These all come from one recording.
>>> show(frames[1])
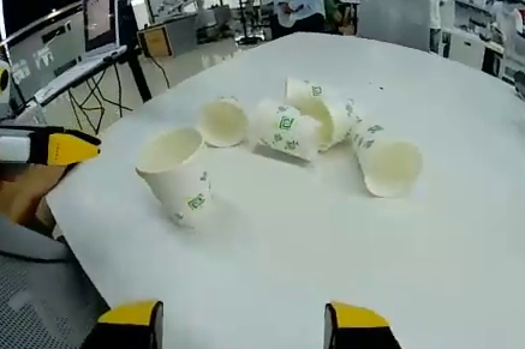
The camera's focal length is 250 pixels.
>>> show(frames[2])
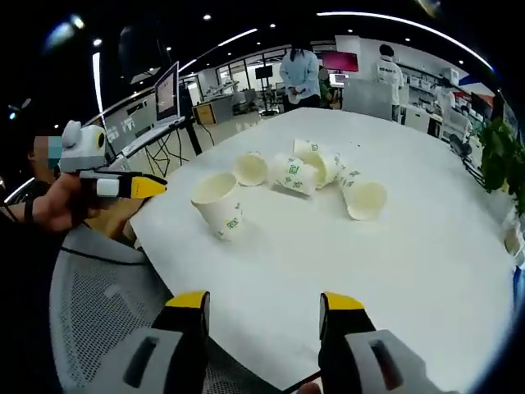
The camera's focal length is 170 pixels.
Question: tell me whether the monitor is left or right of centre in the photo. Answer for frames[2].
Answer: left

